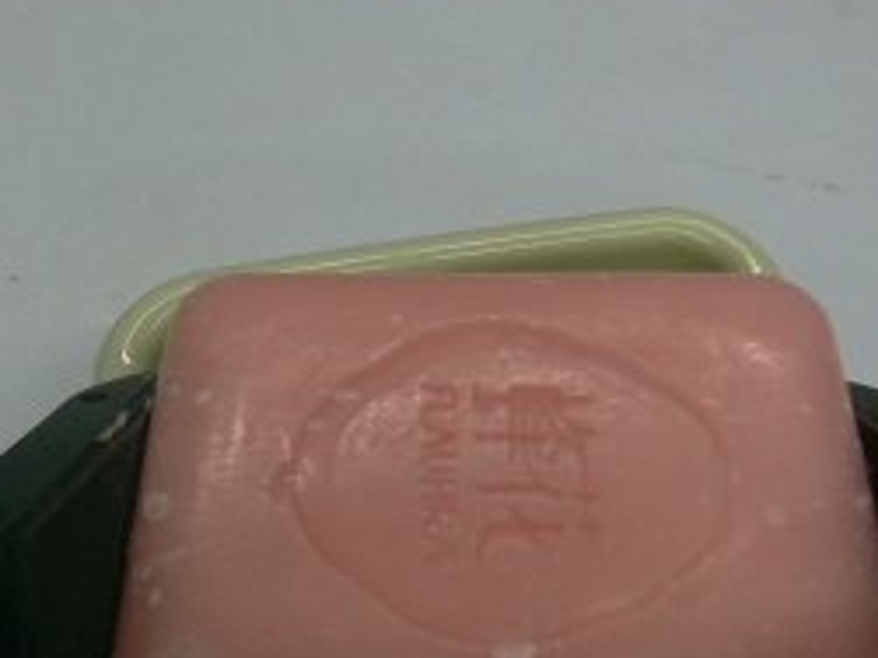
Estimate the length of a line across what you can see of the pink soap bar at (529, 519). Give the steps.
Actual span: about 7.4 cm
Endpoints: (138, 519), (872, 519)
Span in pixels = 872 - 138 = 734 px
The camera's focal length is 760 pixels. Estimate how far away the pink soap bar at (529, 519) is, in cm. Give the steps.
Distance = focal length * actual span / span in pixels = 760 * 7.4 / 734 = 7.7 cm
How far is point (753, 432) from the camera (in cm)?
7.7
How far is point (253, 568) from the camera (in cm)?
7.3
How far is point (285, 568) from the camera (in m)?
0.073
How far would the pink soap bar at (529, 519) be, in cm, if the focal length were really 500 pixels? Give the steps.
Distance = focal length * actual span / span in pixels = 500 * 7.4 / 734 = 5.0 cm
